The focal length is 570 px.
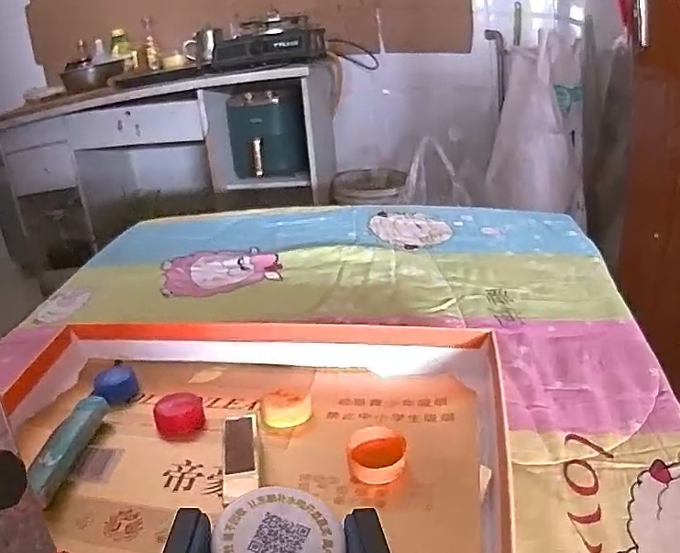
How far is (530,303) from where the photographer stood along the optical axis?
17.22 inches

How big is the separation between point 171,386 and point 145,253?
27.8 cm

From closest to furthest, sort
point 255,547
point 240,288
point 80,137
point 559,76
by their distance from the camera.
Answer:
point 255,547, point 240,288, point 559,76, point 80,137

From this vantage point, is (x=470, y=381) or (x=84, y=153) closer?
(x=470, y=381)

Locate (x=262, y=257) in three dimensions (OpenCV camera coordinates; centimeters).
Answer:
(-7.4, -1.9, 54.1)

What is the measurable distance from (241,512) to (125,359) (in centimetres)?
30.8

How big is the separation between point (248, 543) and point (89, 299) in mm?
452

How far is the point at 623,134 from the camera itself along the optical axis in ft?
4.672

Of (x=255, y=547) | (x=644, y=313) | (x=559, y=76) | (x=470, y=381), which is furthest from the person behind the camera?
(x=559, y=76)

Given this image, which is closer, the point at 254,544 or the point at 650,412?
the point at 254,544

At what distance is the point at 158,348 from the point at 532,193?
122.8cm

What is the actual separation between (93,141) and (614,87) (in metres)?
1.628

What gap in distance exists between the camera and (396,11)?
6.317 feet

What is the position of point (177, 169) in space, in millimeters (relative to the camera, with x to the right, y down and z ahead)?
(-602, -420, 2061)

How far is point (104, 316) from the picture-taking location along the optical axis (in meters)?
0.463

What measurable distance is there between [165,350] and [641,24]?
933 millimetres

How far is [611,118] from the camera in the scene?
4.772ft

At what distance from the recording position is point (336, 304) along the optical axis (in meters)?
0.447

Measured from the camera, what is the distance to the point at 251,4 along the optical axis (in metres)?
1.972

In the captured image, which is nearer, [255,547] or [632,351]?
[255,547]

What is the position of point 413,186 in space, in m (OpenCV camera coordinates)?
(0.177, -0.217, 1.337)

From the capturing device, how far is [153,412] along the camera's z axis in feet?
1.078

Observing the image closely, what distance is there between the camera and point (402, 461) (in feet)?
0.859
